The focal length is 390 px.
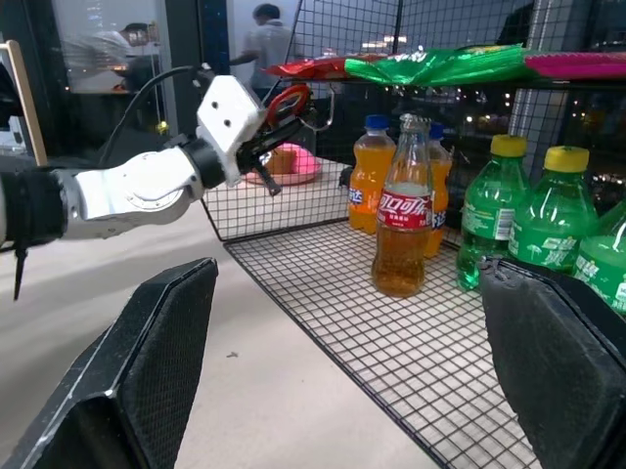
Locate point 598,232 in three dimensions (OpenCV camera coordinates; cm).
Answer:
(21.3, 0.0, 28.0)

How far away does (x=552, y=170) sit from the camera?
1.002 feet

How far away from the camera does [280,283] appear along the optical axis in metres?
0.41

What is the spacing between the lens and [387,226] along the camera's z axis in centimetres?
36.7

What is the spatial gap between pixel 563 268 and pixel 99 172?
388 mm

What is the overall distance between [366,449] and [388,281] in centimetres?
18.0

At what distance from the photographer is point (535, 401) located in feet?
0.24

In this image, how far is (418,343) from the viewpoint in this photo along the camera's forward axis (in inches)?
12.71

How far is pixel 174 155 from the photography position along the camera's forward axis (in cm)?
32.9

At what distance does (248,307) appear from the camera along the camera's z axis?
364mm

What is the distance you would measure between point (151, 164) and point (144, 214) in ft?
0.14

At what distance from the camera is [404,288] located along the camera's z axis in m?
0.38

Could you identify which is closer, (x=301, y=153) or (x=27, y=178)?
(x=27, y=178)

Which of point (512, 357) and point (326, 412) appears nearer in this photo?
point (512, 357)

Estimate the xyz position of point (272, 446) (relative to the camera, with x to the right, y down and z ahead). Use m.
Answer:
(-0.022, 0.129, 0.231)

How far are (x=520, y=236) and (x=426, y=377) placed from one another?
14.4cm

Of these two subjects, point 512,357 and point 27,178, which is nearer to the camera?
point 512,357
